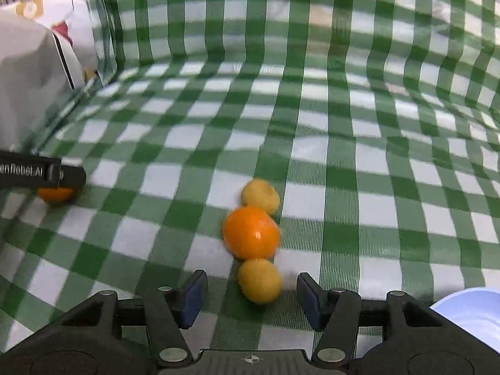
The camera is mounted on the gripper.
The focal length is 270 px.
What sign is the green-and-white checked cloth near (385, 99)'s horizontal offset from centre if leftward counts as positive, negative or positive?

Negative

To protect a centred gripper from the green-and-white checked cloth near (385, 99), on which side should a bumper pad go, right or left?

Right

